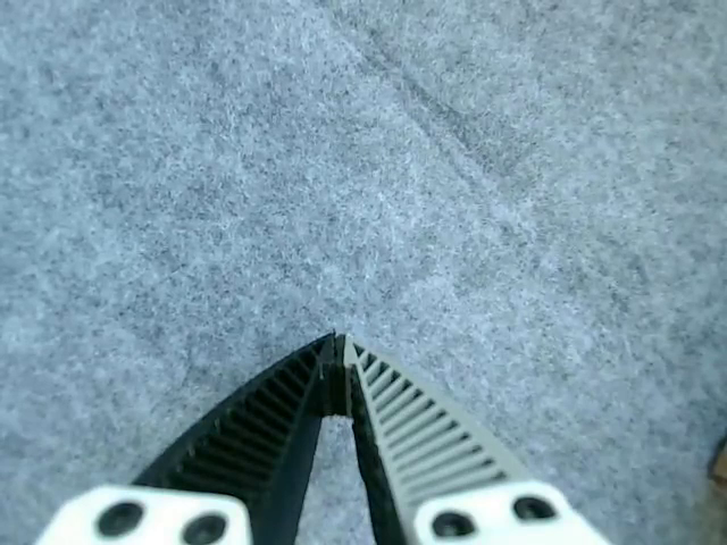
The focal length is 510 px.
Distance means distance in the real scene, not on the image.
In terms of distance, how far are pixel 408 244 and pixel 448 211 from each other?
0.56 inches

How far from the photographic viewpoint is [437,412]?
0.093 metres

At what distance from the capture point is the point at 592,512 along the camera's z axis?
0.457 feet

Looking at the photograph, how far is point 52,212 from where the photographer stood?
0.123 metres

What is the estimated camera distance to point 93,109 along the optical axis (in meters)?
0.126

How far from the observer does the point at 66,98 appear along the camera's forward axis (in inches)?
4.93

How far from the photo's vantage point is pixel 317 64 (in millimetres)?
135

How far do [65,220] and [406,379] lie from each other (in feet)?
0.295

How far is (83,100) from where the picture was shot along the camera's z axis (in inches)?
4.95

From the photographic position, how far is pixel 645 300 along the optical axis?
14.5cm

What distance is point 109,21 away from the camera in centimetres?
12.8

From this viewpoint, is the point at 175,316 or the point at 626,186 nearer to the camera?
the point at 175,316

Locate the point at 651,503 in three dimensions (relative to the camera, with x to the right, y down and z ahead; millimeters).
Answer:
(80, 64, 142)

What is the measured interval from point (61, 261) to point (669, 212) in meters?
0.163

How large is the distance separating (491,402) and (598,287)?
0.145 ft

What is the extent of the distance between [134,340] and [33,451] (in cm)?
3.4

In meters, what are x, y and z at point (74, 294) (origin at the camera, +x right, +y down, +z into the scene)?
(-0.069, 0.005, 0.123)

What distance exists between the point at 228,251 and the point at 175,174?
0.023m

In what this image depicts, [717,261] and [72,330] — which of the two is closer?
[72,330]

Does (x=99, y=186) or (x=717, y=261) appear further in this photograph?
(x=717, y=261)

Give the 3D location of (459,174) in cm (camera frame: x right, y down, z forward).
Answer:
(2.6, -2.7, 13.9)
